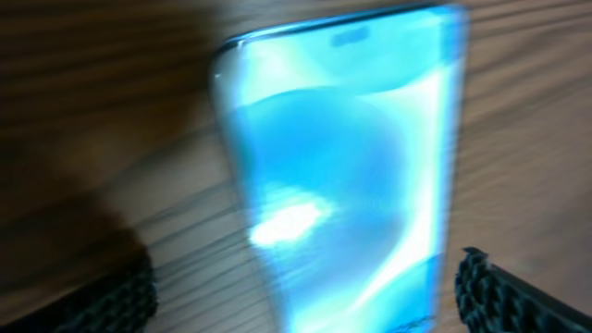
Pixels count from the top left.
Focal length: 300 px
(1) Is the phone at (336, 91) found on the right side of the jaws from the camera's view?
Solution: yes
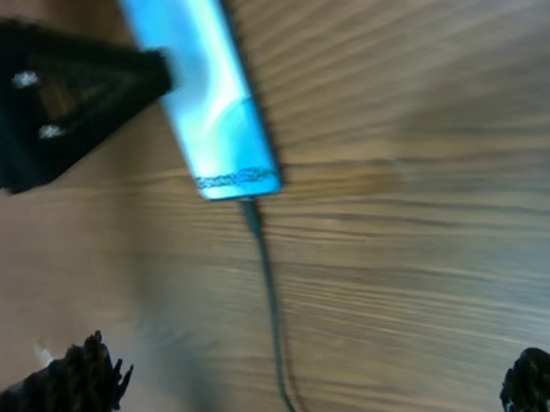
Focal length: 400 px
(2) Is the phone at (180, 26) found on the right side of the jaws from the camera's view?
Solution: no
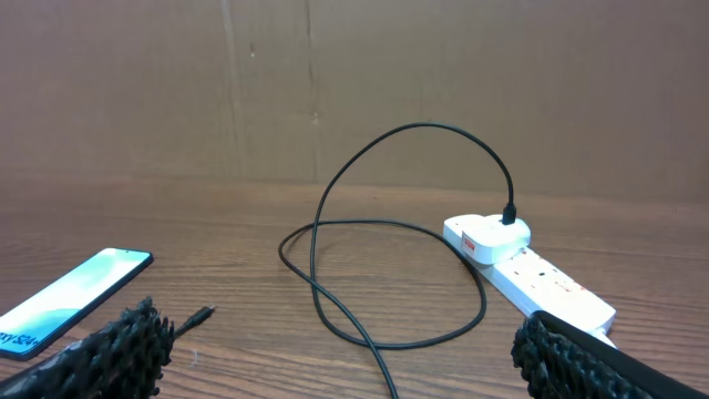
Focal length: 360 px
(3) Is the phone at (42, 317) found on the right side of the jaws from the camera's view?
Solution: no
